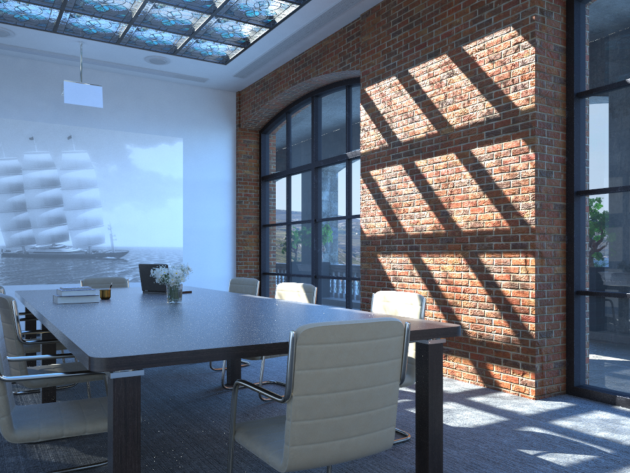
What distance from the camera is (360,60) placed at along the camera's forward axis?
670 cm

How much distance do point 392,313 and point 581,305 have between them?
6.31 feet

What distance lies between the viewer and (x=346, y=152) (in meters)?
7.72

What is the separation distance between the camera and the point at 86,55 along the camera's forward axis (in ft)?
26.6

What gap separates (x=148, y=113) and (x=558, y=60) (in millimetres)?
6421

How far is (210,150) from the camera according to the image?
31.6 feet

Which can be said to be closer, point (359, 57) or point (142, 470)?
point (142, 470)

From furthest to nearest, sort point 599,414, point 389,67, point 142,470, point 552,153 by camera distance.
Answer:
1. point 389,67
2. point 552,153
3. point 599,414
4. point 142,470

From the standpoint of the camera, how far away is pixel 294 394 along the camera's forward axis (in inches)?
80.4

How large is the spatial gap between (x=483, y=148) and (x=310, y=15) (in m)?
2.93

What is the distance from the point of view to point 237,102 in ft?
32.2

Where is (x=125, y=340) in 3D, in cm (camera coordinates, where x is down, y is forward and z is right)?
(44, 239, -80)

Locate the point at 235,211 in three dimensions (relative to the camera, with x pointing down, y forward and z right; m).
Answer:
(-0.43, 9.82, -1.38)

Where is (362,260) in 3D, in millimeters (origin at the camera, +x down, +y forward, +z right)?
(281, 6600, 552)

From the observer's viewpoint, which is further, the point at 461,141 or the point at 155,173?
the point at 155,173

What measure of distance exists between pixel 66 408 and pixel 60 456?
2.17 ft

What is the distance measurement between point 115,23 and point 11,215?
10.3ft

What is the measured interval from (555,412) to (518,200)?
5.60 ft

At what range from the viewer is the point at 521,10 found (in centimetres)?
474

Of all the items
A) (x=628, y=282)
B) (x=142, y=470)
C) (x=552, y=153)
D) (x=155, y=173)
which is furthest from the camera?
(x=155, y=173)

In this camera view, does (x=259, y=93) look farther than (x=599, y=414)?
Yes

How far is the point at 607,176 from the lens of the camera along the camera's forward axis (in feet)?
14.9

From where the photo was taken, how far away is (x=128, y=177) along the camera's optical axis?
8.91 meters
